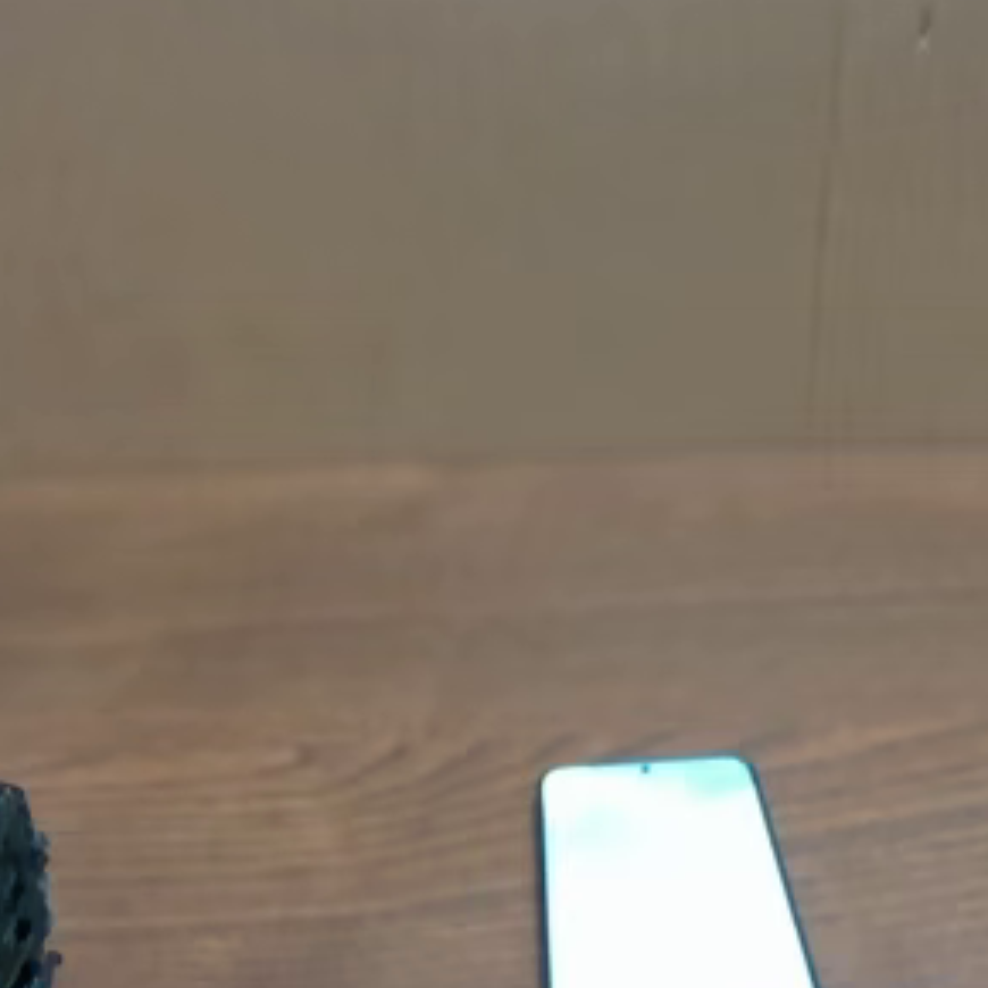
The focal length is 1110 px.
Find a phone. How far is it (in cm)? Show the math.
Location: (679, 962)
Opposite edges: (547, 917), (792, 908)
Span in pixels = √((792 − 547)² + (917 − 908)²) = 245 px
Real span ≈ 7.4 cm
Distance = focal length × real span ÷ span in pixels = 1110 × 7.4 ÷ 245 = 33.5 cm
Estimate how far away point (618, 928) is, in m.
0.331
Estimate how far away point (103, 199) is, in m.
0.598
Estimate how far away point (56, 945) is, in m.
0.342
